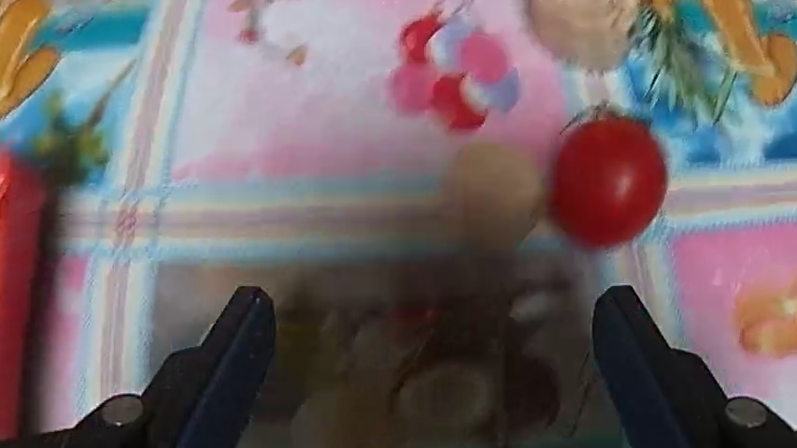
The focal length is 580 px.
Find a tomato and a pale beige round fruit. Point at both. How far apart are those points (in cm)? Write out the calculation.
Tomato: at (608, 181), depth ≈ 13.4 cm
Pale beige round fruit: at (582, 0), depth ≈ 16.3 cm
Gap in the image plane ≈ 5.2 cm
Depth gap = 16.3 − 13.4 = 2.9 cm
Total distance = √(gap in the image plane² + depth gap²) = √(5.2² + 2.9²) = 6.0 cm
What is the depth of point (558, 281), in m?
0.146
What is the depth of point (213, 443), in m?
0.076
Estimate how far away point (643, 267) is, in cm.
14.9
